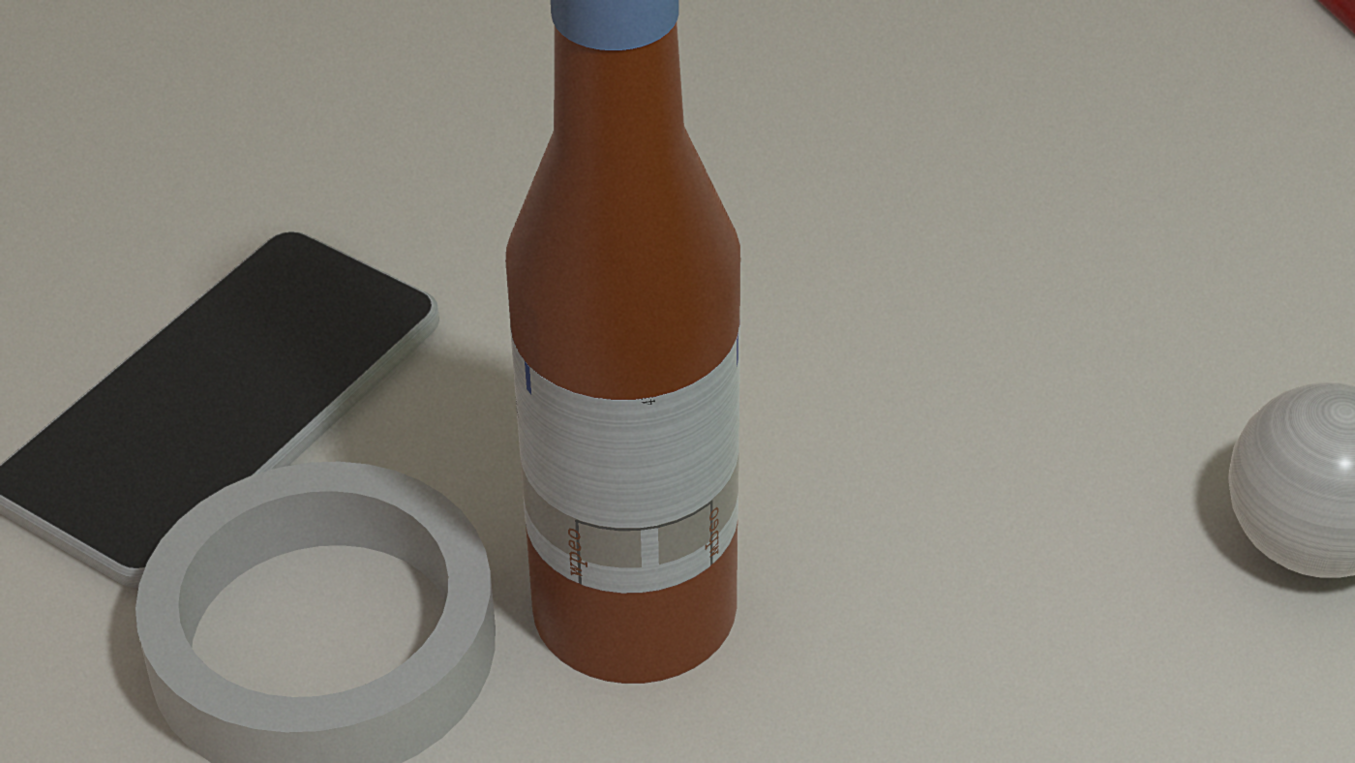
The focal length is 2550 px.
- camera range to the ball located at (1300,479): 28.2 inches.
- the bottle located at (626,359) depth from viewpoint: 25.0 inches.
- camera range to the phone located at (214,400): 31.3 inches.
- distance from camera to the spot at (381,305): 32.5 inches.
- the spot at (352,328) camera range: 32.2 inches.
